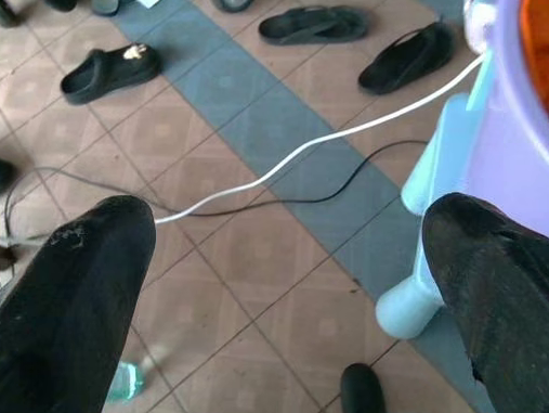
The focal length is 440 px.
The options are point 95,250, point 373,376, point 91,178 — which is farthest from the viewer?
point 91,178

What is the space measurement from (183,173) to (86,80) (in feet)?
1.16

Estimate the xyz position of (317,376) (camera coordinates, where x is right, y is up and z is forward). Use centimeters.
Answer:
(7.5, -29.3, 76.1)

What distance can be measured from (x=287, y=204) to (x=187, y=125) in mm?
298

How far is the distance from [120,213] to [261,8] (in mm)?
1067

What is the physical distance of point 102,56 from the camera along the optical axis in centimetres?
99.6

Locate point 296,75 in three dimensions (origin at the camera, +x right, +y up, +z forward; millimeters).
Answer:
(49, 292, 966)

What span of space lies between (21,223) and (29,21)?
58.3 cm

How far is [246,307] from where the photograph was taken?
2.703 ft

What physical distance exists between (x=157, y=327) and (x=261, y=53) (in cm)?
63.7

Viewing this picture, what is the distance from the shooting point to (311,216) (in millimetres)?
861

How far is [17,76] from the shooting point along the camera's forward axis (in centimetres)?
110.3

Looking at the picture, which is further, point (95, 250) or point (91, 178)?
point (91, 178)

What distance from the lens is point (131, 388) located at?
31.52 inches

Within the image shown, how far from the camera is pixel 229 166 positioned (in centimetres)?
92.4

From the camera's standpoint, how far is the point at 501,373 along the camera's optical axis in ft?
0.24

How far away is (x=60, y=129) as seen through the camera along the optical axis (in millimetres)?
1029

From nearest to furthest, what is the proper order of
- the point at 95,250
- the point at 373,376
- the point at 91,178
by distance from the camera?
the point at 95,250 < the point at 373,376 < the point at 91,178

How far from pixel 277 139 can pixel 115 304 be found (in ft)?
2.83

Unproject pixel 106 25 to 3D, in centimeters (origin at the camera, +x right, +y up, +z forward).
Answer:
(-43.5, 46.9, 110.6)

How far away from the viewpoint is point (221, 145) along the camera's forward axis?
0.94 metres

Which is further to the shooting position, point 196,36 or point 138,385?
point 196,36
